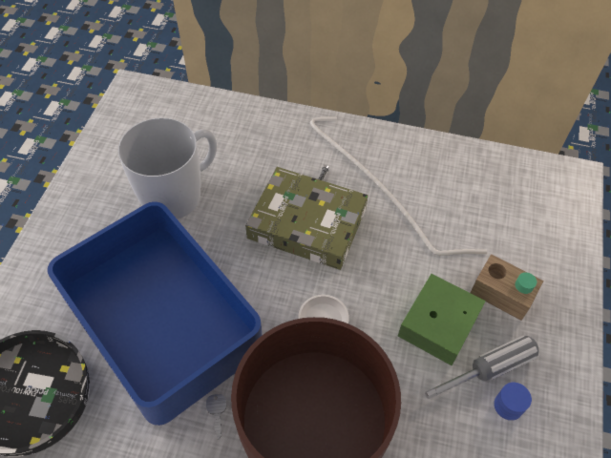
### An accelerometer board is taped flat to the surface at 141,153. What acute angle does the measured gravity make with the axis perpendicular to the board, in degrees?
86

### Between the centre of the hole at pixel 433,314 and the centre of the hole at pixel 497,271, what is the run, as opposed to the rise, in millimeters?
93

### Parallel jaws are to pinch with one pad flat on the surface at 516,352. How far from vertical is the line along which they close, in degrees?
9

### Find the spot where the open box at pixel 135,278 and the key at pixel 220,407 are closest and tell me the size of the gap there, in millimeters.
4

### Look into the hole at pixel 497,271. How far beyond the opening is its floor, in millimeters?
15

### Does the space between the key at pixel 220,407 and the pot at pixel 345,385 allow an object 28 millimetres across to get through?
No

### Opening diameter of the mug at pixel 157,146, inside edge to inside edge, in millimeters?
85

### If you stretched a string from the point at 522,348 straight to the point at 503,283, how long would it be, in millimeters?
74

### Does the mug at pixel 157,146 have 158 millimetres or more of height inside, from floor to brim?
No

